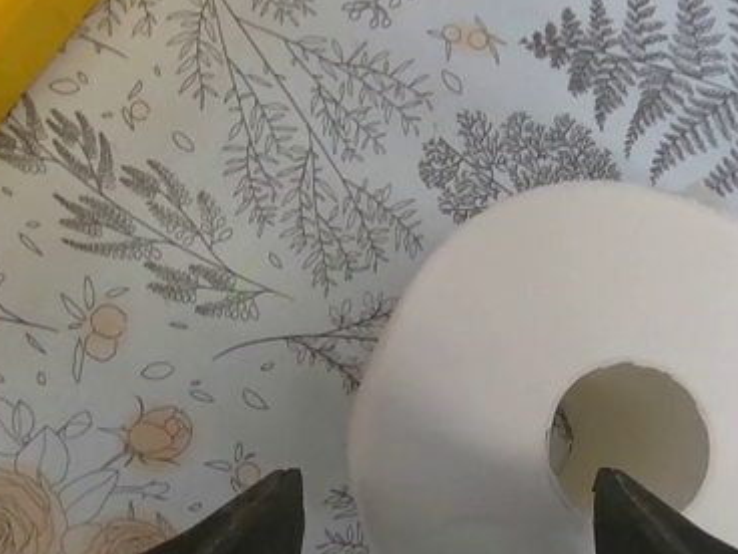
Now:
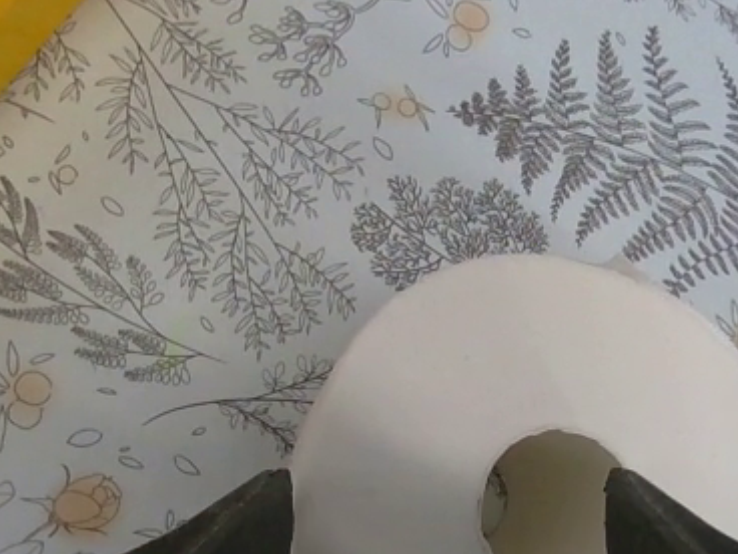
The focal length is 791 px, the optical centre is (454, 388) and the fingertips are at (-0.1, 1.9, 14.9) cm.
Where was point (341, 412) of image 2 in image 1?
[405, 349]
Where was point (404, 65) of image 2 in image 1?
out of view
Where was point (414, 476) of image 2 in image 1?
[477, 406]
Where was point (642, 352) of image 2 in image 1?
[715, 284]
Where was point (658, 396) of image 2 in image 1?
[731, 330]
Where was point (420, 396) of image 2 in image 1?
[484, 325]
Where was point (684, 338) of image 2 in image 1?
out of view
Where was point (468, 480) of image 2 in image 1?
[534, 414]
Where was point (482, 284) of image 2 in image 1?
[550, 213]
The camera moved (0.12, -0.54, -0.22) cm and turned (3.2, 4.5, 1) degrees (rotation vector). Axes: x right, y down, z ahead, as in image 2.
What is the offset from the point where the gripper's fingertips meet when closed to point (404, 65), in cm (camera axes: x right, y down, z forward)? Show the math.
Same point in image 1: out of view, so can't triangulate
Depth by eye ≈ 27.2 cm
Right of the camera = (x - centre x) × depth / focal length = (404 - 454) × 27.2 / 791 = -1.7 cm
Down from the camera = (y - centre y) × depth / focal length = (65 - 388) × 27.2 / 791 = -11.1 cm
Offset = (right, down, depth) - fingertips = (-1.7, -11.1, 27.2) - (-0.1, 1.9, 14.9) = (-1.6, -13.0, 12.3) cm
Between the fingers? no
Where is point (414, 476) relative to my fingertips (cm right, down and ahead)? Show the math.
Same point in image 1: (477, 406)
Lens distortion: small
Corrected for the turn = (477, 406) rotated by (-3.2, -4.5, -1) degrees = (415, 450)
Parallax in y = 450 - 476 = -26 px
Pixels from centre = 450 - 388 = 62 px
Depth = (focal length × move down - pixels from centre × move ahead) / parallax = (791 × (-0.54) - 62 × (-0.22)) / (-26) = (-427.14 - (-13.64)) / (-26) = -413.5 / (-26) = 15.9 cm
Right of the camera = (x - centre x) × depth / focal length = (414 - 454) × 15.9 / 791 = -0.8 cm
Down from the camera = (y - centre y) × depth / focal length = (476 - 388) × 15.9 / 791 = 1.8 cm
Offset = (right, down, depth) - fingertips = (-0.8, 1.8, 15.9) - (-0.1, 1.9, 14.9) = (-0.7, -0.1, 1.0) cm
Between the fingers? maybe
